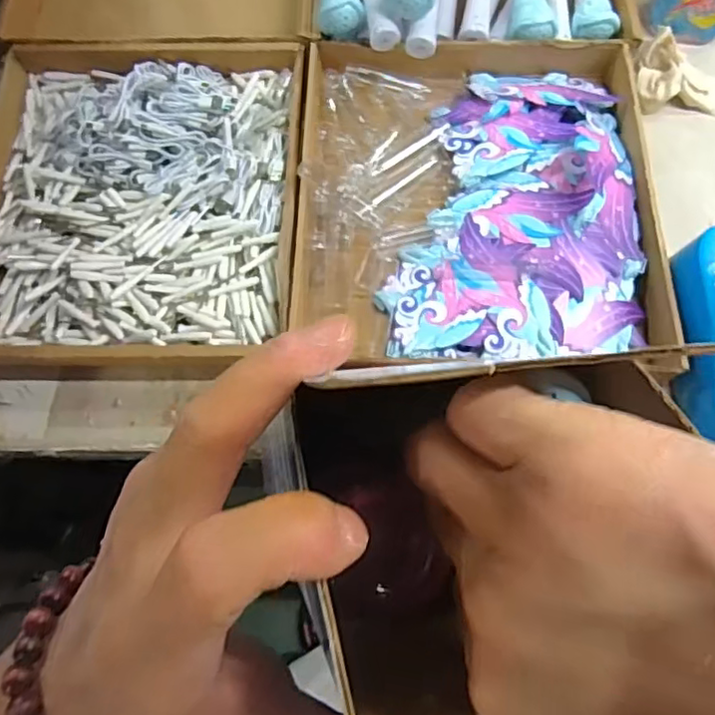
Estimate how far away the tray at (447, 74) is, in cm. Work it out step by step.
Edge pixels: (293, 232), (664, 232)
Real size ~ 39.9 cm
Size in pixels = 664 - 293 = 371 px
Focal length ~ 620 px
Depth = focal length * real size / size in pixels = 620 * 39.9 / 371 = 66.7 cm
